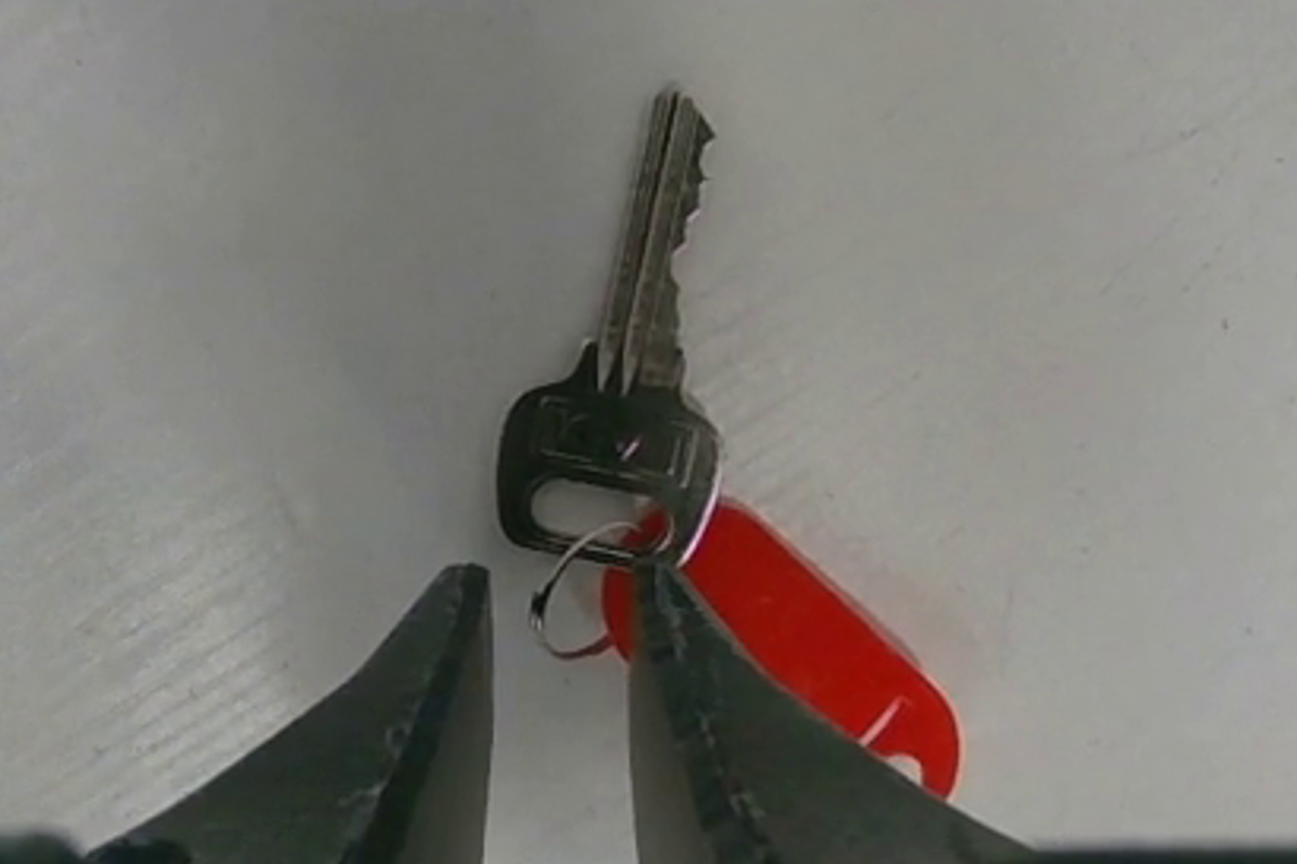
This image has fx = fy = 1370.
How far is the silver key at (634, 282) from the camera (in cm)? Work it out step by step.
True size: about 5.3 cm
Endpoints: (595, 559), (661, 92)
Size in the image = sqrt((661 - 595)^2 + (559 - 92)^2) = 472 px
Distance from the camera = focal length * true size / size in the image = 1370 * 5.3 / 472 = 15.4 cm
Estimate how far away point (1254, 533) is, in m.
0.170
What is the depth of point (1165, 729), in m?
0.174
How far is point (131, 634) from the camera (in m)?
0.155
